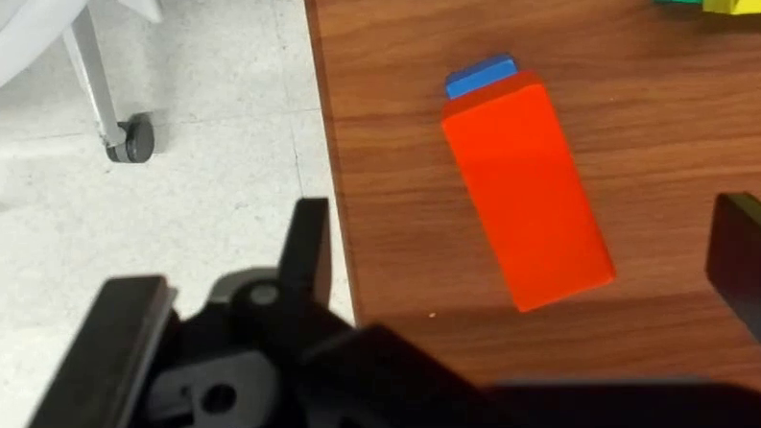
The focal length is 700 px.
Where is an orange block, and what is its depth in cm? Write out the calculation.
Position in the image: (527, 189)
Opposite edges: (472, 200), (573, 161)
Span in pixels = √((573 - 472)² + (200 - 161)²) = 108 px
True span ≈ 2.8 cm
Depth = focal length × true span / span in pixels = 700 × 2.8 / 108 = 18.1 cm
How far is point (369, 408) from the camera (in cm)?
8.3
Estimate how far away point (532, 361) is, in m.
0.332
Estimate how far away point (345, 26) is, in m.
0.296
